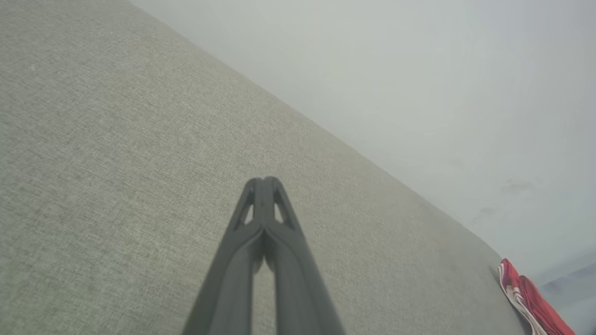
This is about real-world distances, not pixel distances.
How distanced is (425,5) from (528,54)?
0.25m

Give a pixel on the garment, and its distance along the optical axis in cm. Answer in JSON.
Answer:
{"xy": [544, 326], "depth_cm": 44.9}

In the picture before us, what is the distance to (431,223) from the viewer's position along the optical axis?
0.50 metres

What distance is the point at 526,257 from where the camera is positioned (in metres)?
0.97

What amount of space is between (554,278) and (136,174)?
137.8 cm

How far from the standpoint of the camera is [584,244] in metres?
0.92

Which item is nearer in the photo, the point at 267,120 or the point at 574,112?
the point at 267,120

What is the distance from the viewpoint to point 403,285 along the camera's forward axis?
31.9cm

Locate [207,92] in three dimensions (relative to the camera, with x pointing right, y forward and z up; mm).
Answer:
(-108, 332, 90)

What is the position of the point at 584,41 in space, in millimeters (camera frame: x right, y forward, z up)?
(574, 575, 253)

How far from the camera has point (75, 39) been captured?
0.825 ft

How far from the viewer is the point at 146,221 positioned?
0.607ft

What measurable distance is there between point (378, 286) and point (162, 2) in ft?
2.04

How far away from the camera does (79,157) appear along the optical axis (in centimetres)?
18.2

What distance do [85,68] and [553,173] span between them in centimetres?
101.5

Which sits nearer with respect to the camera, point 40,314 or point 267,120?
point 40,314

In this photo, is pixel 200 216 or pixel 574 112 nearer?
pixel 200 216

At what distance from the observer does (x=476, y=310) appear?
1.300 feet
